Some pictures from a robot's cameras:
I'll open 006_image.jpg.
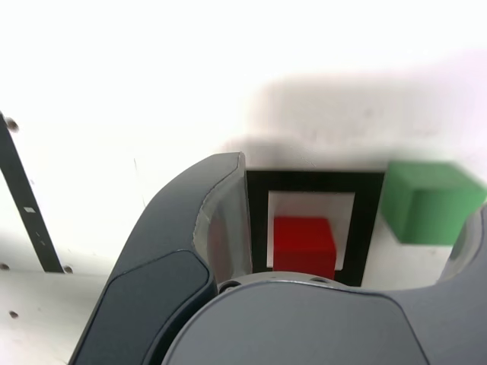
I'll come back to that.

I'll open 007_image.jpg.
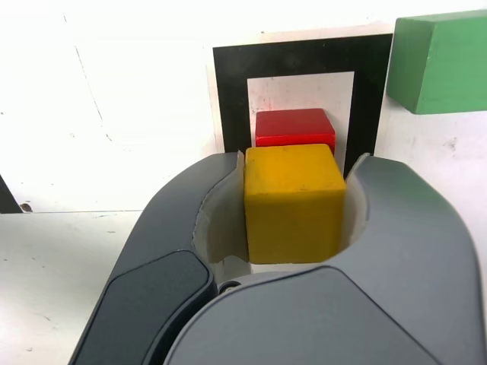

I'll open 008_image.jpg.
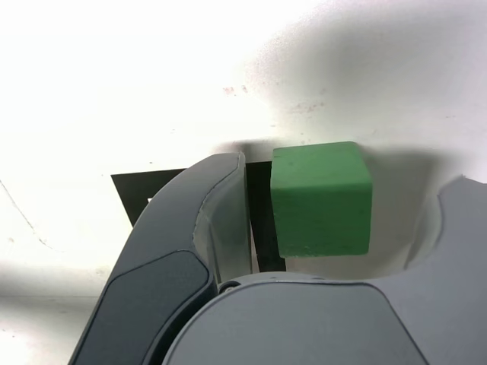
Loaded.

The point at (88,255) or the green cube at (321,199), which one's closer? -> the green cube at (321,199)
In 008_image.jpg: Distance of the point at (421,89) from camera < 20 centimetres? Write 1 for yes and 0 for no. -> 1
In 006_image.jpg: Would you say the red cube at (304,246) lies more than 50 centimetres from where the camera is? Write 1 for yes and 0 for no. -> 0
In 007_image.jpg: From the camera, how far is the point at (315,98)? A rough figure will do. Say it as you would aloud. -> eighteen centimetres
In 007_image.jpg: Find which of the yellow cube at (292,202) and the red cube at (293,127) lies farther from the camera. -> the red cube
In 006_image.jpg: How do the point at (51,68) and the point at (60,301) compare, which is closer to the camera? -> the point at (51,68)
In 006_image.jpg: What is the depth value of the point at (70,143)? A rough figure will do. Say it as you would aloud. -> twenty-one centimetres
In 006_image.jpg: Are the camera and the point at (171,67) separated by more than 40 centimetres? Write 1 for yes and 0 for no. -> 0
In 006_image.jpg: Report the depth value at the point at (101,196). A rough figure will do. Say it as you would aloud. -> twenty-three centimetres
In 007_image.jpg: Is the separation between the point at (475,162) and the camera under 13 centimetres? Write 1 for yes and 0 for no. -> 0
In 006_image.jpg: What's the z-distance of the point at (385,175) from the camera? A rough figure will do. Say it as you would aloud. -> twenty centimetres
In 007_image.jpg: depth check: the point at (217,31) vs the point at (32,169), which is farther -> the point at (32,169)
